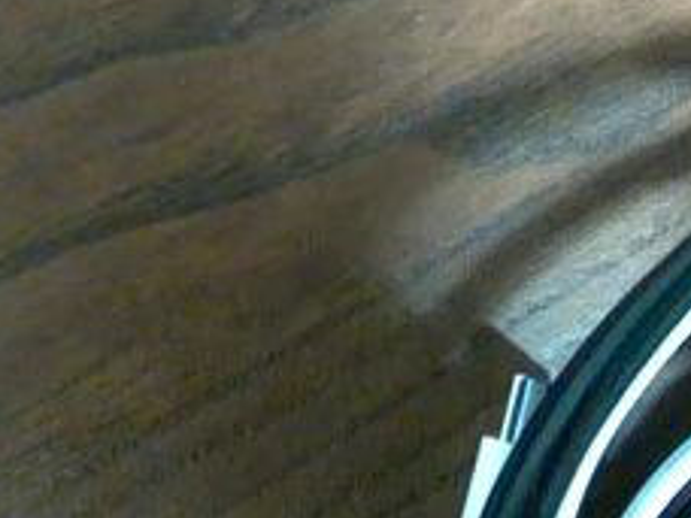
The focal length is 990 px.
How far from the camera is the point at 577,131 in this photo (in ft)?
0.327

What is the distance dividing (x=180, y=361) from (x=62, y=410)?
12 mm

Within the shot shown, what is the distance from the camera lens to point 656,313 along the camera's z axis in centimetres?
9.0

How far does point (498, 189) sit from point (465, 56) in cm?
1.4

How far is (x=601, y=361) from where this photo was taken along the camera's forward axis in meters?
0.090

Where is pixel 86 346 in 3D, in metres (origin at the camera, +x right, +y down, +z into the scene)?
(-0.024, 0.008, 0.099)

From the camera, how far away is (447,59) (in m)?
0.098

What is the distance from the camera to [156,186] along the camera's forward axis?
97mm

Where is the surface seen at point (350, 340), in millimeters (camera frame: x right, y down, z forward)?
(1, 8, 101)

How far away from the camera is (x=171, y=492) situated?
0.101 m

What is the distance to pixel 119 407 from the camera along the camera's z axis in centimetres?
10.0

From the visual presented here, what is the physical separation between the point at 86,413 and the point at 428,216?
38 millimetres

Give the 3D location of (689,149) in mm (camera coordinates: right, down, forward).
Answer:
(37, -12, 101)

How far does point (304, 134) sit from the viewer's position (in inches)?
3.85

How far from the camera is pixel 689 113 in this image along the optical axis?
0.100 meters

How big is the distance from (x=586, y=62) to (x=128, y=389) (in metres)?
0.056

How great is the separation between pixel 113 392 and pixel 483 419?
1.45 inches
